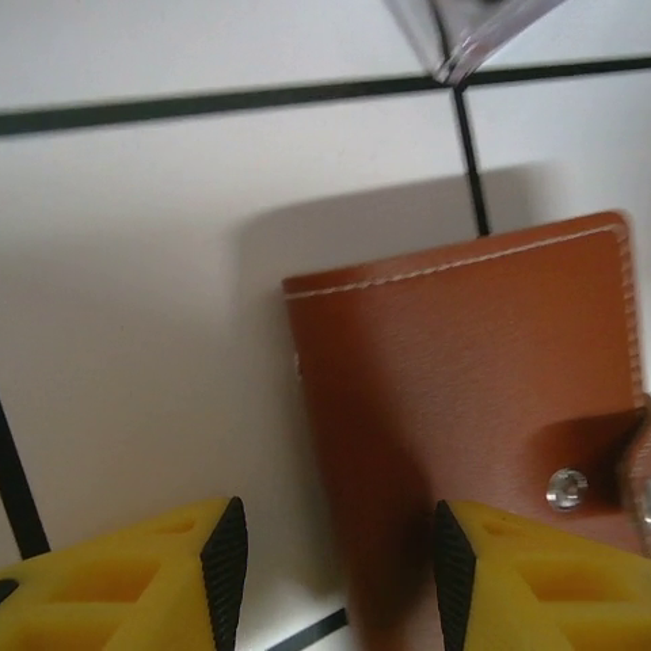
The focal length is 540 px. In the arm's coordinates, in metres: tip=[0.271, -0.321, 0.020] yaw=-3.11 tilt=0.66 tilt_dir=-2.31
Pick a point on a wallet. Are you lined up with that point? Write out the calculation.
Wallet: at (472, 369)
Going straight down, the gripper lands at: (340, 523)
Error right in the picture ~ 0.022 m
Error up in the picture ~ 0.026 m
Picture right, in the arm's axes = (cos(yaw), sin(yaw)) = (cos(-3.11), sin(-3.11)) = (-1.000, -0.032)
Picture up, in the arm's axes = (-sin(yaw), cos(yaw)) = (0.032, -1.000)
Move = error right * picture right + error up * picture up = 0.022 * (-1.000, -0.032) + 0.026 * (0.032, -1.000) = (-0.021, -0.027) m
New position = tip + move = (0.271, -0.321) + (-0.021, -0.027) = (0.250, -0.348) m
Length of the move = sqrt((-0.021)**2 + (-0.027)**2) = 0.034 m
Lined up (within 0.02 m)? 0.034 >= 0.02, so no
